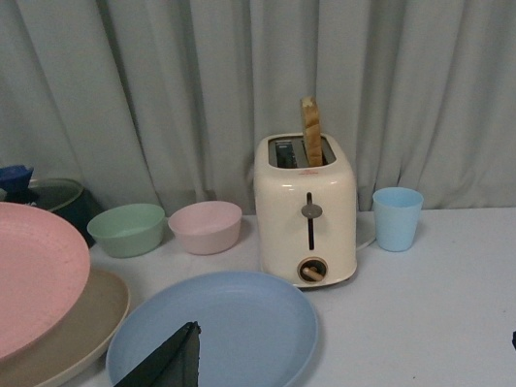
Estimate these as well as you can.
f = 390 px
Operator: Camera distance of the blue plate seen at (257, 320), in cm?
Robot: 48.1
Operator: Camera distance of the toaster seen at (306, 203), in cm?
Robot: 46.0
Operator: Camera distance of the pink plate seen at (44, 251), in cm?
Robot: 43.3
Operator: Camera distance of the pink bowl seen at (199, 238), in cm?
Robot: 59.4
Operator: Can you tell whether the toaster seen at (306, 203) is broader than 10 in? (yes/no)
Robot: no
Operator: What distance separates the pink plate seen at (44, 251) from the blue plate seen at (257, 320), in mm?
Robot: 256
